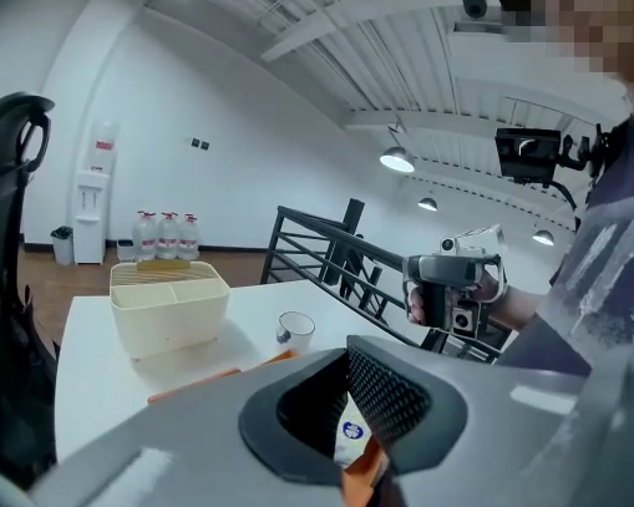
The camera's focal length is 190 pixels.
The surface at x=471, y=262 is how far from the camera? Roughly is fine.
About 16 centimetres.
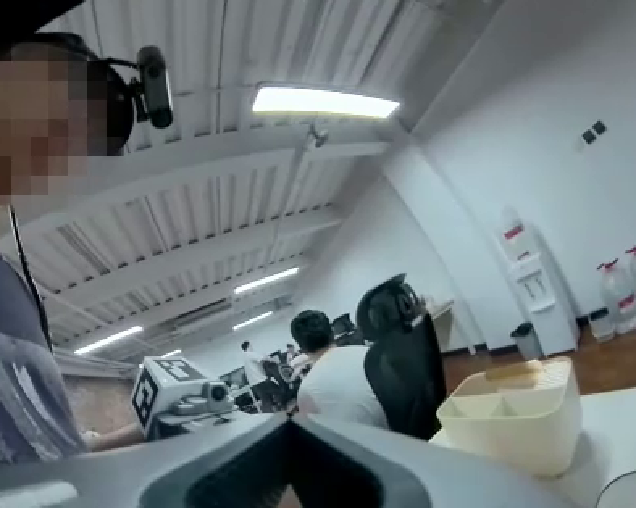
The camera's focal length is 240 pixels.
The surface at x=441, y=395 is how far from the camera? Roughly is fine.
About 79 centimetres.
